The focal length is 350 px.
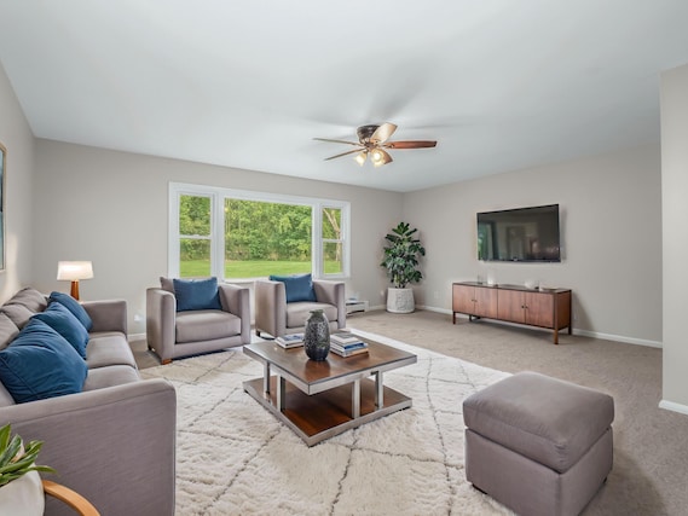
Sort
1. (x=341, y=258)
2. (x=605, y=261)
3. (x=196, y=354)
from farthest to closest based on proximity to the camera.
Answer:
(x=341, y=258) → (x=605, y=261) → (x=196, y=354)

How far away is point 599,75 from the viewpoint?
8.32ft

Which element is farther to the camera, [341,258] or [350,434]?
[341,258]

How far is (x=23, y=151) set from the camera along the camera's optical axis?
3350 millimetres

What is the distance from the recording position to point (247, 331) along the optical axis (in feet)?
13.2

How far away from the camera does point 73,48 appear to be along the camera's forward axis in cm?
226

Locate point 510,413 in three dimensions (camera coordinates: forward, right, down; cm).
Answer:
(155, 75, 70)

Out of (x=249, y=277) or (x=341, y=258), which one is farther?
(x=341, y=258)

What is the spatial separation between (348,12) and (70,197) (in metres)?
3.98

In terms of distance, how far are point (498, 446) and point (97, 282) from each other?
4.64 metres

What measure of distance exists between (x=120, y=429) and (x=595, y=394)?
2089 mm

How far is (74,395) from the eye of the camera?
4.24 ft

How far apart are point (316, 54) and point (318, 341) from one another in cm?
191

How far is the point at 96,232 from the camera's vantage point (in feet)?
14.0

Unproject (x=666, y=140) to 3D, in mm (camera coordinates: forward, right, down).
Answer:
(2528, 2367, -859)

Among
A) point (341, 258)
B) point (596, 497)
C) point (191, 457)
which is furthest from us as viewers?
point (341, 258)

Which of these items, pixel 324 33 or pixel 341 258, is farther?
pixel 341 258

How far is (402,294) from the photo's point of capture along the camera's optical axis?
21.2ft

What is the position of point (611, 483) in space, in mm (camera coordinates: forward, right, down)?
(1719, 1331, 1126)

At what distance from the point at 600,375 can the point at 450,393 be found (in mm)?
1581

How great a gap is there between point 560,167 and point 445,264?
239 cm

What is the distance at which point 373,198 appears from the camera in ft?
22.3

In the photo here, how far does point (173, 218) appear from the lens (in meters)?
4.75
